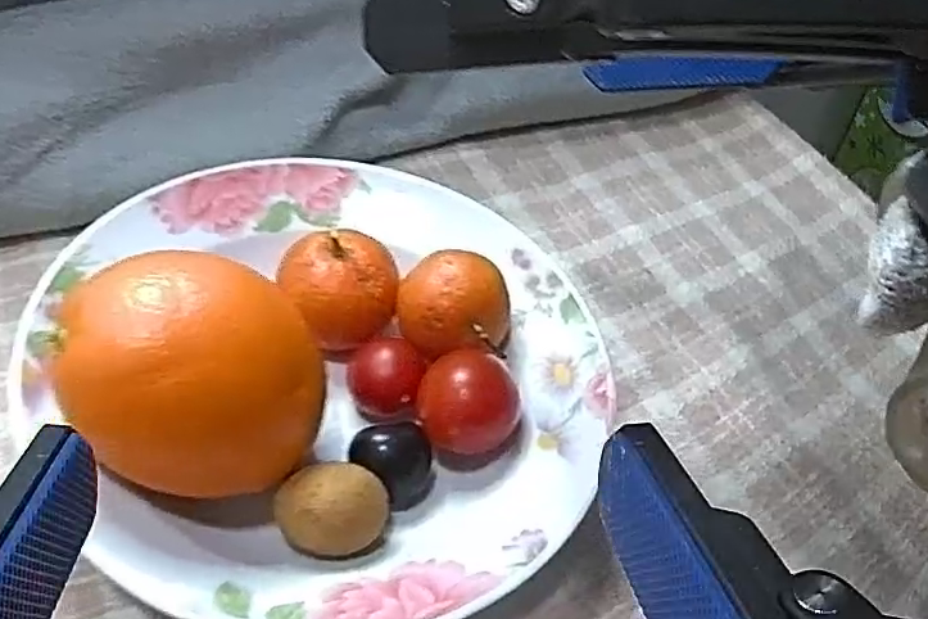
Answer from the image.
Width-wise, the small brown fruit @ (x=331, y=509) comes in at 3 centimetres.
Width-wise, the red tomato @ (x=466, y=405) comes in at 3 centimetres.
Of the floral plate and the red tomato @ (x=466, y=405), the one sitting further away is the red tomato.
